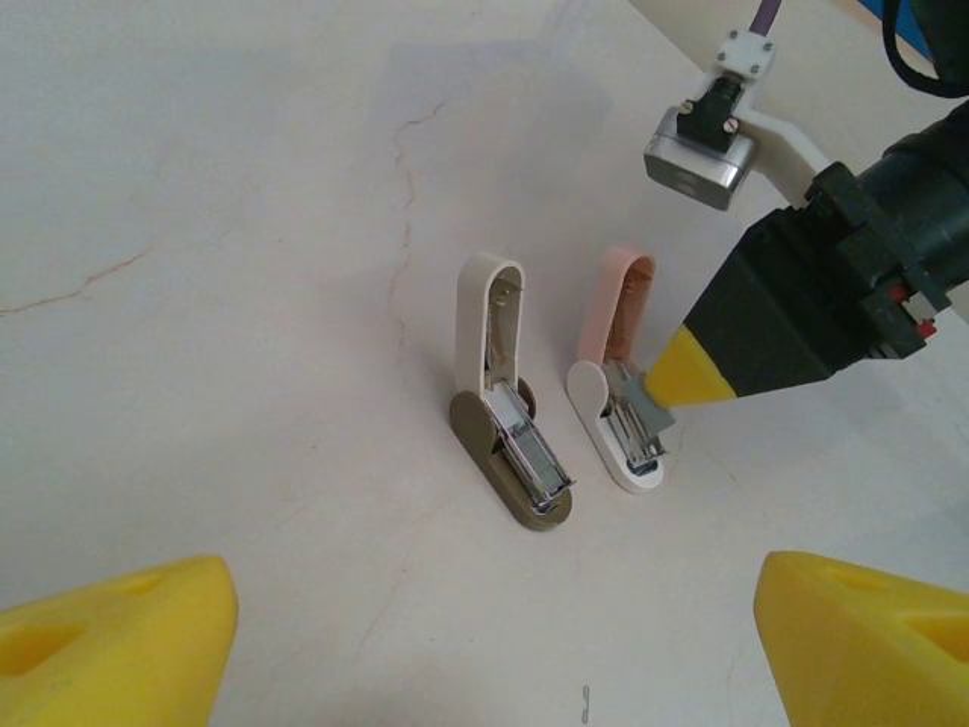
What is the Euclidean distance from the gripper fingertips to the strip at column 645, row 400? (in inches) Just the number.
Answer:
7.6
What is the Euclidean distance from the gripper fingertips to the single loose staple at column 586, row 698? (in inches) Just the number.
Answer:
6.0
